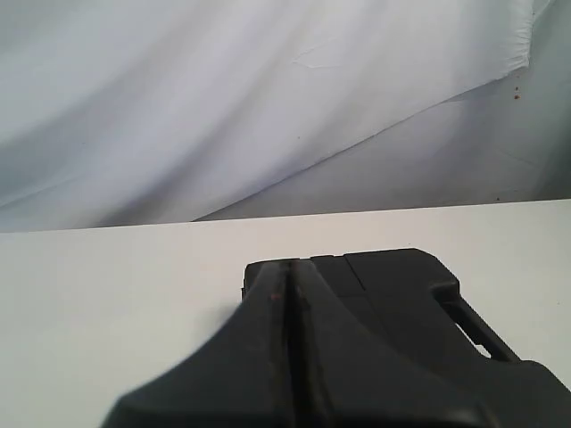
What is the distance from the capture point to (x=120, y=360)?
1.380 ft

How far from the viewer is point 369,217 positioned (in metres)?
0.732

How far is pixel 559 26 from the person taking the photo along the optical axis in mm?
964

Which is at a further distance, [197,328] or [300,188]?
[300,188]

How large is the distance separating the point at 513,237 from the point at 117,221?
0.773 meters

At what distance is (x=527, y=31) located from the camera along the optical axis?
95.6 centimetres

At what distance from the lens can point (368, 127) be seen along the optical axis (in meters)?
1.000

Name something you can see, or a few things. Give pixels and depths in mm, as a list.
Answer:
- case (419, 303): 396 mm

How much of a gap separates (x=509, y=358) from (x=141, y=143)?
787 mm

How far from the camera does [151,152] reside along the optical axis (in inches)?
36.71

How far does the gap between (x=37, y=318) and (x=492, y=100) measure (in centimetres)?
98.4

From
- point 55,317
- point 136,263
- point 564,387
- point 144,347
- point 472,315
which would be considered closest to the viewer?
point 564,387

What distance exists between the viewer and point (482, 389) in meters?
0.302

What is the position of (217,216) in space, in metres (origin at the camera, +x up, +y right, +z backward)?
(-0.052, -0.156, -1.028)

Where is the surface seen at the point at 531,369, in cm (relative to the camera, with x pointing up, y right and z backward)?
(-12.6, 17.7, -31.7)

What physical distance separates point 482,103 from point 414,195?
0.847 feet

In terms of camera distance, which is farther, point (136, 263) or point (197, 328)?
point (136, 263)

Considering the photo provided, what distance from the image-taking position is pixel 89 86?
867 mm
